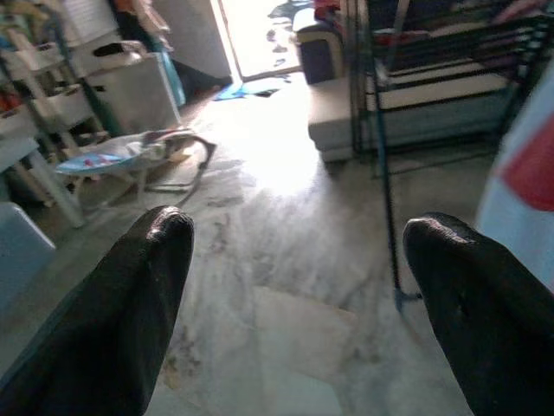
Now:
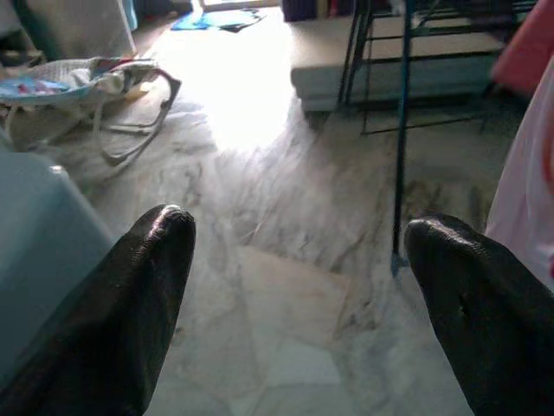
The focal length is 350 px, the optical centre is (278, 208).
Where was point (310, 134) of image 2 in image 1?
[327, 182]
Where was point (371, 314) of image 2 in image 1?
[375, 347]
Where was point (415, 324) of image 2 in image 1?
[419, 358]
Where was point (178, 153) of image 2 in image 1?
[211, 206]
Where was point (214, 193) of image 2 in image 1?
[238, 240]
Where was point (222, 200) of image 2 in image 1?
[244, 246]
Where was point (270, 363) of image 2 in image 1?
[276, 394]
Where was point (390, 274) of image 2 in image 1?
[396, 308]
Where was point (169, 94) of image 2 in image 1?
[205, 156]
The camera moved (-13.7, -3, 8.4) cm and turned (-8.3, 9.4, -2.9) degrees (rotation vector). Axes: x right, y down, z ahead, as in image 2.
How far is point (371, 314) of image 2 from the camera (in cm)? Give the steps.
Same point in image 1: (375, 347)
Lens distortion: small
Without the rotation = (375, 347) rotated by (8.3, -9.4, 2.9) degrees = (307, 291)
Parallax in x = 307 − 371 = -64 px
Pixels from centre = 307 − 278 = 29 px
Depth = (focal length × move right − pixels from centre × move ahead) / parallax = (350 × (-13.7) − 29 × 8.4) / (-64) = (-4795 − 243.6) / (-64) = -5038.6 / (-64) = 78.7 cm
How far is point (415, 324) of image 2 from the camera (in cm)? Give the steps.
Same point in image 1: (419, 358)
Lens distortion: small
Without the rotation = (419, 358) rotated by (8.3, -9.4, 2.9) degrees = (345, 300)
Parallax in x = 345 − 415 = -70 px
Pixels from centre = 345 − 278 = 67 px
Depth = (focal length × move right − pixels from centre × move ahead) / parallax = (350 × (-13.7) − 67 × 8.4) / (-70) = (-4795 − 562.8) / (-70) = -5357.8 / (-70) = 76.5 cm
